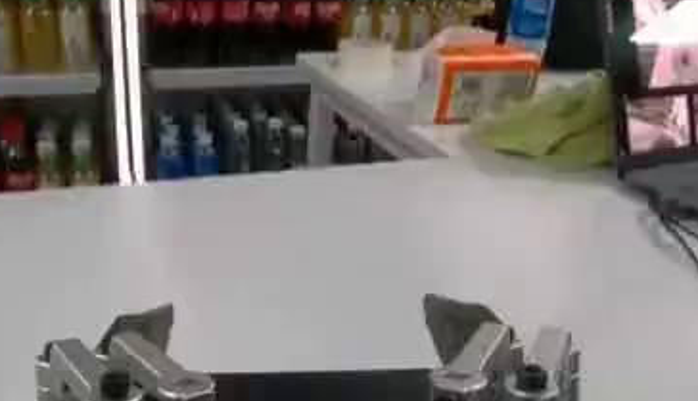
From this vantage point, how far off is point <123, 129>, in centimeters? 120.1 cm.
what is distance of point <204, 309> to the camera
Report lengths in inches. 16.6 in.
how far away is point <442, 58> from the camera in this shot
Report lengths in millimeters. 853 mm.
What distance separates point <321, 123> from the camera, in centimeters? 127.6 cm.
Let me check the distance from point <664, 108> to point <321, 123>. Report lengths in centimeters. 67.5 cm.
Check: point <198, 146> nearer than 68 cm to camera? No.
